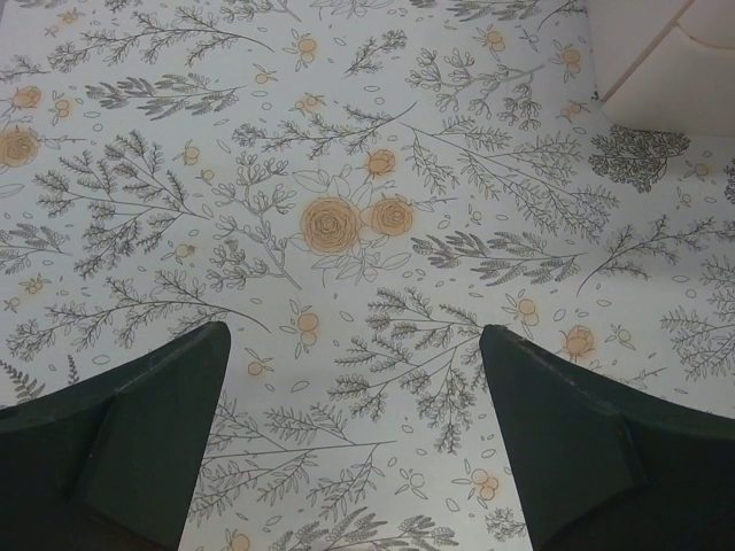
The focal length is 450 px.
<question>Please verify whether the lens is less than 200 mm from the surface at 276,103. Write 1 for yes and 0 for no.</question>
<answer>0</answer>
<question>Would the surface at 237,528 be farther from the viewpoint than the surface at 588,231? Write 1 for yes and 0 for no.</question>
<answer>0</answer>
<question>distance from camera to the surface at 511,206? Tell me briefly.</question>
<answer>I'd say 301 mm.</answer>
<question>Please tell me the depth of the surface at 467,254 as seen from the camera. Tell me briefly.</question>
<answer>Its depth is about 293 mm.</answer>
